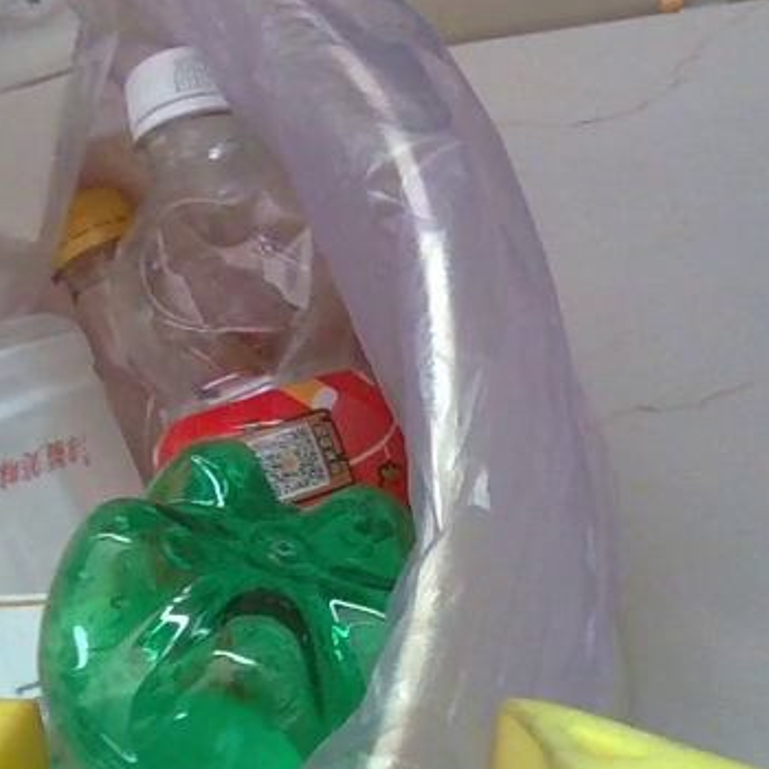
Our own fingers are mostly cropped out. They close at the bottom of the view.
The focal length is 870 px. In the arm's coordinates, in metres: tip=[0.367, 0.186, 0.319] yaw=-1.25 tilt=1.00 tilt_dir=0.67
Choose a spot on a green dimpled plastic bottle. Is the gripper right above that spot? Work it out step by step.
Green dimpled plastic bottle: pixel (218, 655)
Spot straight below the gripper: (287, 747)
Error right in the image ≈ -0.015 m
Error up in the image ≈ 0.013 m
Image right, in the arm's axes = (cos(yaw), sin(yaw)) = (cos(-1.25), sin(-1.25)) = (0.315, -0.949)
Image up, in the arm's axes = (-sin(yaw), cos(yaw)) = (0.949, 0.315)
Move = error right · image right + error up · image up = -0.015 · (0.315, -0.949) + 0.013 · (0.949, 0.315) = (0.008, 0.018) m
Goal = tip + move = (0.367, 0.186) + (0.008, 0.018) = (0.375, 0.204) m
Distance to move = √(0.008² + 0.018²) = 0.01970 m
Lined up (within 0.02 m)? 0.01970 < 0.02, so yes
